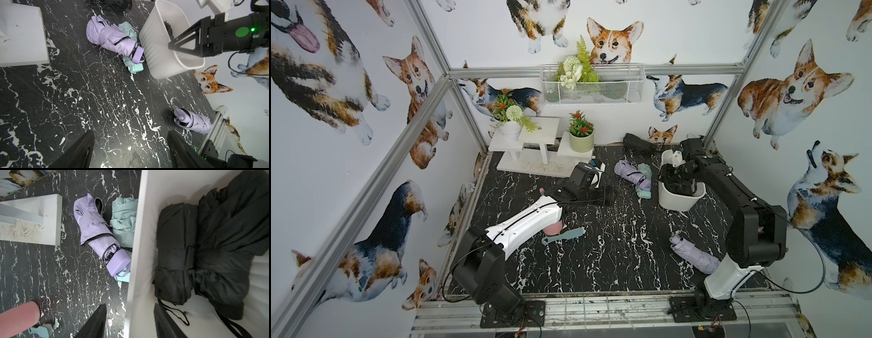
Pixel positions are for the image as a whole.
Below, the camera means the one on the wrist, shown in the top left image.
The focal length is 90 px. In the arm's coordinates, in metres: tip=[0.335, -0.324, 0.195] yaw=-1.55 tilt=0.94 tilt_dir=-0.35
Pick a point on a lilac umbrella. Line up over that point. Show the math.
Lilac umbrella: pixel (110, 39)
Spot straight below the gripper: (100, 127)
Error right in the picture ≈ -0.009 m, after correcting for the viewing angle (in raw pixels, the point is right of the landing spot)
Error up in the picture ≈ 0.212 m
Picture right, in the arm's axes = (cos(yaw), sin(yaw)) = (cos(-1.55), sin(-1.55)) = (0.021, -1.000)
Picture up, in the arm's axes = (-sin(yaw), cos(yaw)) = (1.000, 0.021)
Move = error right * picture right + error up * picture up = -0.009 * (0.021, -1.000) + 0.212 * (1.000, 0.021) = (0.212, 0.013) m
Target = tip + move = (0.335, -0.324) + (0.212, 0.013) = (0.547, -0.311) m
Length of the move = sqrt(0.212^2 + 0.013^2) = 0.212 m
Already lined up (within 0.02 m)? 0.212 >= 0.02, so no
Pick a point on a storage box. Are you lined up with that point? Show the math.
Storage box: pixel (157, 48)
Spot straight below the gripper: (100, 127)
Error right in the picture ≈ 0.138 m
Error up in the picture ≈ 0.221 m
Picture right, in the arm's axes = (cos(yaw), sin(yaw)) = (cos(-1.55), sin(-1.55)) = (0.021, -1.000)
Picture up, in the arm's axes = (-sin(yaw), cos(yaw)) = (1.000, 0.021)
Move = error right * picture right + error up * picture up = 0.138 * (0.021, -1.000) + 0.221 * (1.000, 0.021) = (0.224, -0.133) m
Target = tip + move = (0.335, -0.324) + (0.224, -0.133) = (0.559, -0.457) m
Length of the move = sqrt(0.224^2 + (-0.133)^2) = 0.261 m
Lined up (within 0.02 m)? 0.261 >= 0.02, so no
